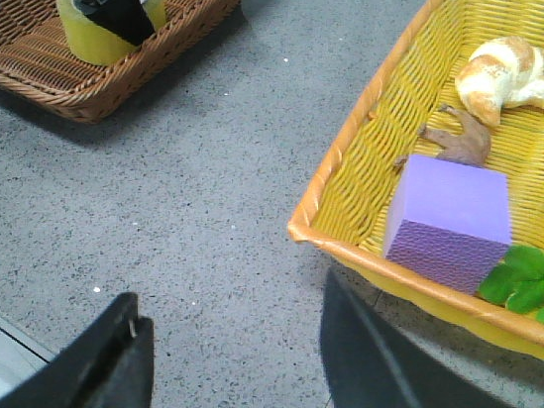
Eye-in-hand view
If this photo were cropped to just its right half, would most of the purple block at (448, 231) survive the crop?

yes

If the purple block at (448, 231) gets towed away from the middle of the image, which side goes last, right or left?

left

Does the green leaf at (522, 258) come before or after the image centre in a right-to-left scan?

before

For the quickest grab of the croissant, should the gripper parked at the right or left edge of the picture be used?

right

